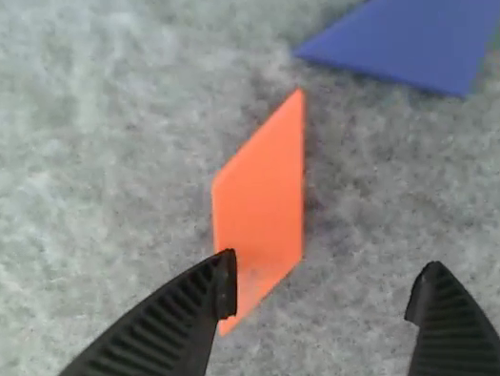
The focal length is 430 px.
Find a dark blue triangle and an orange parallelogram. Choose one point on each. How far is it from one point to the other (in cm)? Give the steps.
Dark blue triangle: at (423, 34), depth: about 11.0 cm
Orange parallelogram: at (258, 189), depth: about 12.1 cm
Offset in the image plane: about 5.8 cm
Depth offset = 12.1 - 11.0 = 1.1 cm
Total distance = sqrt(offset in the image plane^2 + depth offset^2) = sqrt(5.8^2 + 1.1^2) = 5.9 cm
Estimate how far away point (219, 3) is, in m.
0.11
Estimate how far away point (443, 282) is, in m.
0.11
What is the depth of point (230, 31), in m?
0.12
